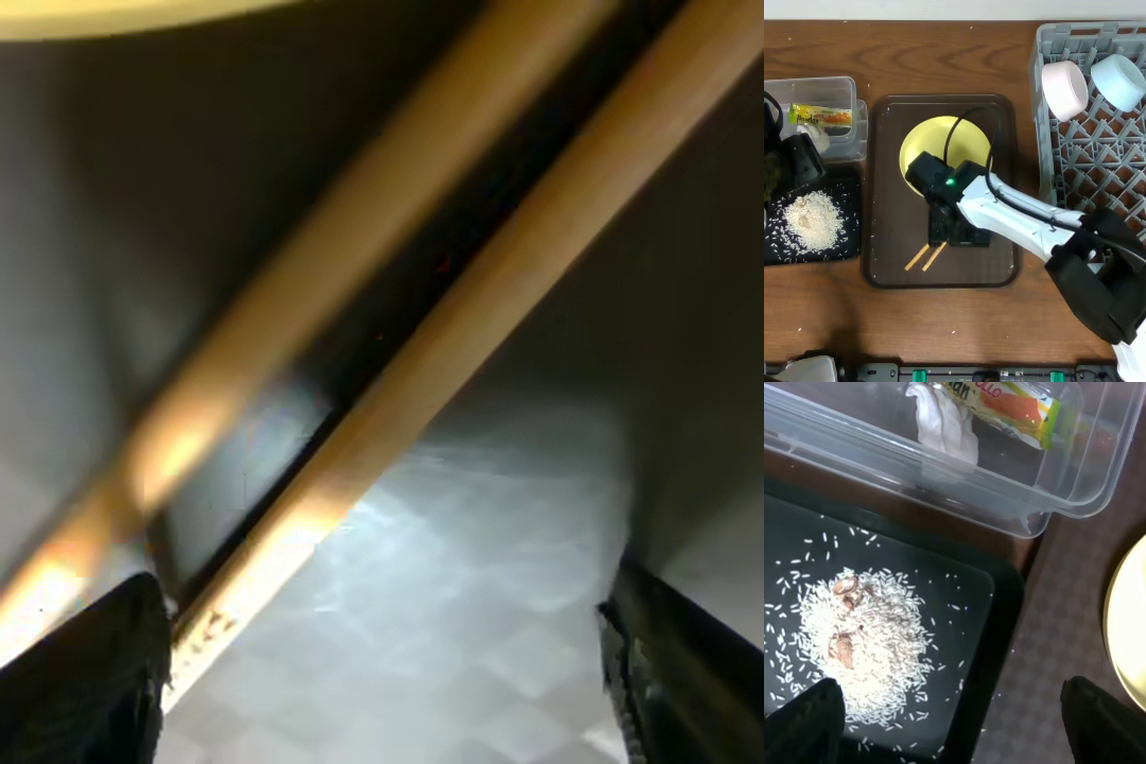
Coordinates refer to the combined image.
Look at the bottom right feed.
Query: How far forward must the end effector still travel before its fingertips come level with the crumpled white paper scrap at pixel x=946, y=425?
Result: 0.191 meters along the approach axis.
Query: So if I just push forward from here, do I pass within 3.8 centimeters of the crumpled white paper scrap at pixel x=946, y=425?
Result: Nope.
